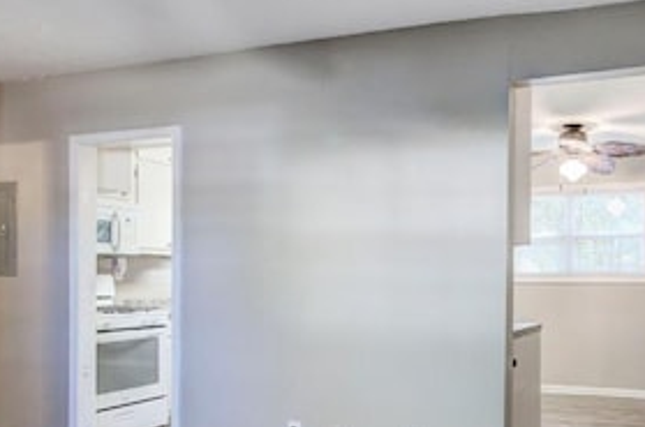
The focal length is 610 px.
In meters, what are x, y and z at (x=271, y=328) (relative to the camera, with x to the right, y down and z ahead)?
(-0.26, 0.68, 3.67)

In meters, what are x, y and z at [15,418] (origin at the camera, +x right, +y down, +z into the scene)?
(-2.00, 1.44, 4.71)

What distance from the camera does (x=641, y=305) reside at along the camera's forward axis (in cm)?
568

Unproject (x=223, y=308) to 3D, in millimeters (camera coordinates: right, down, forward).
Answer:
(-543, 581, 3868)

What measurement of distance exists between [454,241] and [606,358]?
12.6ft

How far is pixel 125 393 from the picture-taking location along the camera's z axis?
498 centimetres

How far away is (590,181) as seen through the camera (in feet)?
20.3

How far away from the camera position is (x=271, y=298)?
3.69 meters

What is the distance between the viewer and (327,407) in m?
3.40

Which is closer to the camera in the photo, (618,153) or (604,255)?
(618,153)

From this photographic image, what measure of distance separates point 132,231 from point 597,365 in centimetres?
457

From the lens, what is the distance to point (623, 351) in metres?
5.72

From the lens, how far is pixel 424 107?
10.7ft

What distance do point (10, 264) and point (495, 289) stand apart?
3456mm

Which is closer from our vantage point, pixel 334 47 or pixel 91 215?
pixel 334 47

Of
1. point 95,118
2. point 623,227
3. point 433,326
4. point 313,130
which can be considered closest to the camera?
point 433,326

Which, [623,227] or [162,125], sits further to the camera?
[623,227]

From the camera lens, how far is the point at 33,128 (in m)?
4.85

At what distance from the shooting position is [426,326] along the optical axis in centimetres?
311

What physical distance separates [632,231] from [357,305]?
3.98m

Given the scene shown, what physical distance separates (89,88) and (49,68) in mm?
238

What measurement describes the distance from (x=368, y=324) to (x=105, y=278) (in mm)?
3285

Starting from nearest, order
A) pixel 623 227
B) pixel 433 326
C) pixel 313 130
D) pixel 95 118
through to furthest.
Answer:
pixel 433 326
pixel 313 130
pixel 95 118
pixel 623 227
